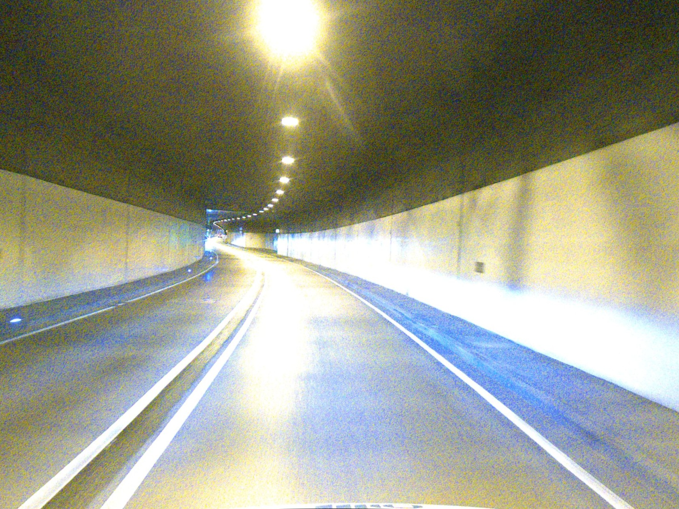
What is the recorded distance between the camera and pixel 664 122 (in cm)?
696

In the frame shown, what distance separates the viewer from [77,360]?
926 cm

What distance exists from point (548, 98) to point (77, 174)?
1293 cm

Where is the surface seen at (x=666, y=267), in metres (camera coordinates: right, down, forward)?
(3.24, 0.12, 6.80)

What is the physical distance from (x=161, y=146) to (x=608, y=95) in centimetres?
1904

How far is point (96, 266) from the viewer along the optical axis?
20.6 m

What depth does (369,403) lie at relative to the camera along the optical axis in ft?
22.9

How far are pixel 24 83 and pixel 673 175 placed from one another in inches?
497

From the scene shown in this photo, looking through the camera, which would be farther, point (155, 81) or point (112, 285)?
point (112, 285)

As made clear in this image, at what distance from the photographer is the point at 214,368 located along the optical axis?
8812mm

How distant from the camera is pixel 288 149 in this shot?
24461mm

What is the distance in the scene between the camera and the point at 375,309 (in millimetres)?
17941

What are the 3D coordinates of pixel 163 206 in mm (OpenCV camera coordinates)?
(-8206, -2111, 31862)

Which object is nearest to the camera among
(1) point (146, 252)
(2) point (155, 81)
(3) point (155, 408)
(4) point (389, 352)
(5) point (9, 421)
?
(5) point (9, 421)

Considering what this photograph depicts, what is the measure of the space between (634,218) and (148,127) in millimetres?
16029

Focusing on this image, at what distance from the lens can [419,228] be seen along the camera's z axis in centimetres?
2042

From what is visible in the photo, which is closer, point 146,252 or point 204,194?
point 146,252

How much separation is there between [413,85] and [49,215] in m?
9.04

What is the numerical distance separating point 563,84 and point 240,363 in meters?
5.87

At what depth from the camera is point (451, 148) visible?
16.8m

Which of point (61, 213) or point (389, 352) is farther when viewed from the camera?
point (61, 213)

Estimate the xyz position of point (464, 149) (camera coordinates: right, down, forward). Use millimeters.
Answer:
(2829, -2265, 15583)

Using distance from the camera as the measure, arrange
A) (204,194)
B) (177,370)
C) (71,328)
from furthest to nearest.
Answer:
(204,194) → (71,328) → (177,370)
